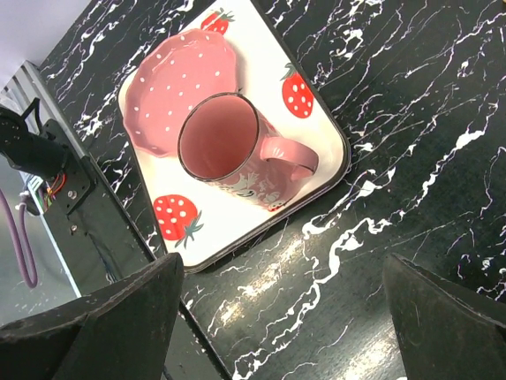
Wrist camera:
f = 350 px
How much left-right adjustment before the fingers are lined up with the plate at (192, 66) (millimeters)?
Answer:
left 132 millimeters
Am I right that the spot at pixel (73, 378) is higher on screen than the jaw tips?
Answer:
no
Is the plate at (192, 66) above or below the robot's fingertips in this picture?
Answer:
above
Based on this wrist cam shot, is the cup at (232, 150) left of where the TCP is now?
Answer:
yes
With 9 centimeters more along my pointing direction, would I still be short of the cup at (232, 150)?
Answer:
yes
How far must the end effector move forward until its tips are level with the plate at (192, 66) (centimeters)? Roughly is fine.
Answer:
41 centimeters
